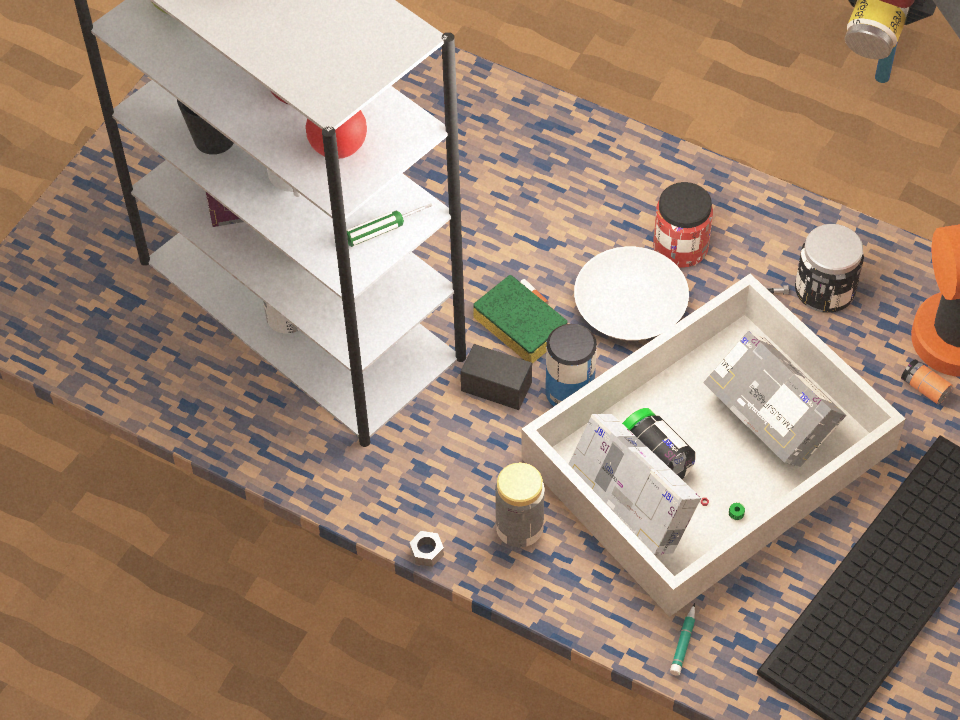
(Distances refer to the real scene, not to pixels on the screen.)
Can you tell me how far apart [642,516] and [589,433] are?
0.139 m

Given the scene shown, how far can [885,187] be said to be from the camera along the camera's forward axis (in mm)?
3856

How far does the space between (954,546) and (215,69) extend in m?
1.113

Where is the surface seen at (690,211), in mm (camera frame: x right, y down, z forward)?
(290, -204, 2873)

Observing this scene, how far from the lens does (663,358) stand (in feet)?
9.261

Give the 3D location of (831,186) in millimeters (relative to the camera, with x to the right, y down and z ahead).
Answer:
(650, -321, 3859)

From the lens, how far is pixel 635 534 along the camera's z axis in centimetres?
263.4

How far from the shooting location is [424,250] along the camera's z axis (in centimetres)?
297.4

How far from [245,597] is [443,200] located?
79.7cm

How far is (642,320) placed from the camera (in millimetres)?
2896

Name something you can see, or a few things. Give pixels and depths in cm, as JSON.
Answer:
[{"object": "nut", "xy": [425, 540], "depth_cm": 270.0}, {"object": "jar", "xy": [874, 28], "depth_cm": 294.2}]

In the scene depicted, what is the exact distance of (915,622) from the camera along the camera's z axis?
103.12 inches

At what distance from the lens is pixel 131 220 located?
9.450 ft

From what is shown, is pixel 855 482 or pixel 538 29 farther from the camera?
pixel 538 29

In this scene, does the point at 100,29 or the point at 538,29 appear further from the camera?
the point at 538,29

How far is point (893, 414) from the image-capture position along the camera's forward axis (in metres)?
2.721

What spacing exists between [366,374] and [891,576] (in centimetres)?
75.2

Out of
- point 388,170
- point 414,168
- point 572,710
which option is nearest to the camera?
point 388,170
